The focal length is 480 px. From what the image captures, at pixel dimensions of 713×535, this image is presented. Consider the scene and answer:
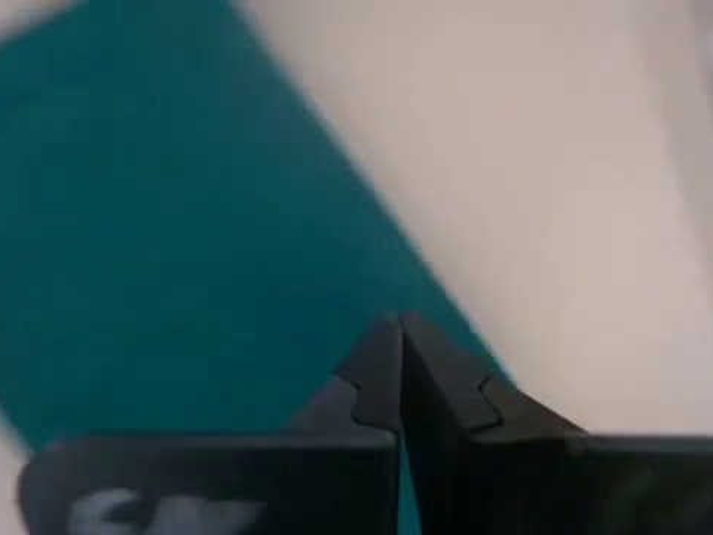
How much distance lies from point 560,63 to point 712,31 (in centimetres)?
6.0

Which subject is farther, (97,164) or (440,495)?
(97,164)

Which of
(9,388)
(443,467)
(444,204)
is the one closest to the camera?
(443,467)

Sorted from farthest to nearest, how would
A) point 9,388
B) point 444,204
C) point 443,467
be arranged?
point 444,204 → point 9,388 → point 443,467

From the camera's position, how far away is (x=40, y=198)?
0.445ft

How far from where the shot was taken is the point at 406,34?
0.553 feet

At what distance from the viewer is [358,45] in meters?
0.165

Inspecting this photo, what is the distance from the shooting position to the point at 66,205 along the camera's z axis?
13.7 centimetres

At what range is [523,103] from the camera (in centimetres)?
17.6

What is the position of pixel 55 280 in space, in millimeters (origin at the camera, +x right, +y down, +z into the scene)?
(-86, 4, 135)

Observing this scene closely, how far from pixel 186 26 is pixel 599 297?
0.557ft

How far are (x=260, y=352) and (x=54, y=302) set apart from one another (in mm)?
60

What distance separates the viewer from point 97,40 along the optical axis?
0.146 meters

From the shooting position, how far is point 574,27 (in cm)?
18.3

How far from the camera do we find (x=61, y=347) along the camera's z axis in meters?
0.134

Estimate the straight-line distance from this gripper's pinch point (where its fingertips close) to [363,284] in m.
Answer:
0.047

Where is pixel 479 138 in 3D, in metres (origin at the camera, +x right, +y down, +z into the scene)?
(0.044, -0.046, 0.171)

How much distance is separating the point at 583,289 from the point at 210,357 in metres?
0.130

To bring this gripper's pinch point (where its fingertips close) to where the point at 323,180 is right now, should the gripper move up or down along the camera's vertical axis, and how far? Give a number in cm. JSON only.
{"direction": "up", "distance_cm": 4.6}

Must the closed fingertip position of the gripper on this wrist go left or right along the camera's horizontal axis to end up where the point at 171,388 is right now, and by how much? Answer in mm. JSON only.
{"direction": "left", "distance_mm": 63}

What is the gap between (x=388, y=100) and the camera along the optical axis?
6.50 inches

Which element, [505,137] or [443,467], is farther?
[505,137]

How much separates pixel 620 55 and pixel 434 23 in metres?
0.076

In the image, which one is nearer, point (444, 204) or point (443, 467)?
point (443, 467)

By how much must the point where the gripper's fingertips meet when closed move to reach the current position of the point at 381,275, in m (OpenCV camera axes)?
(-0.001, -0.015, 0.046)

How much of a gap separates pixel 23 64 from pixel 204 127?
0.056 metres

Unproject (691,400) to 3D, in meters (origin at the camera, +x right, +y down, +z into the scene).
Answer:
(0.124, 0.049, 0.178)
